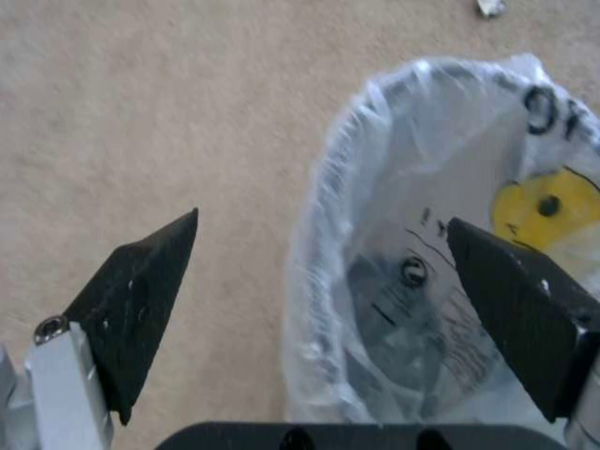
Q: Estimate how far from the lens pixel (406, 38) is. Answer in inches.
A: 23.5 inches
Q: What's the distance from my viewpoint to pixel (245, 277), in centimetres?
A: 44.2 centimetres
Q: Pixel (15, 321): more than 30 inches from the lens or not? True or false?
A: false
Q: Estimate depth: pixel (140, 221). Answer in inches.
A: 17.9 inches
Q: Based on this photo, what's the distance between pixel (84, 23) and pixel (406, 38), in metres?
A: 0.606 metres
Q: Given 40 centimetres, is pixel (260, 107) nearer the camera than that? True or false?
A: false
